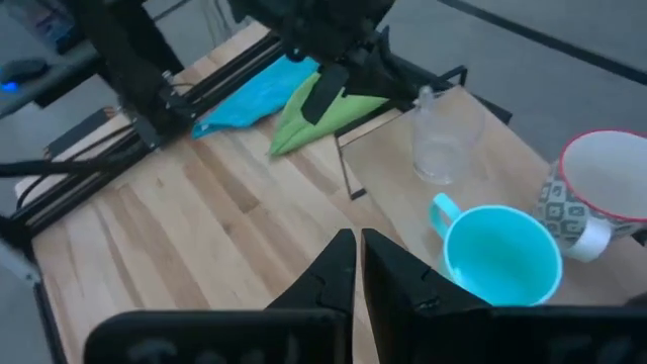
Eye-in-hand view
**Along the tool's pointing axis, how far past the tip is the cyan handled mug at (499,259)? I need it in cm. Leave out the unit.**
17

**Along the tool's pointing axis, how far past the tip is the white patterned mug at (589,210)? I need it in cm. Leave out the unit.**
14

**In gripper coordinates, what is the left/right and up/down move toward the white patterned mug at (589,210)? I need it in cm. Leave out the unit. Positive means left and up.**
[-20, -5]

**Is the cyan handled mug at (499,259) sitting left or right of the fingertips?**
right

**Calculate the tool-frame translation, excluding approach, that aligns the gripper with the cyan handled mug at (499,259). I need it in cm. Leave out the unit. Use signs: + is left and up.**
[-15, -12]

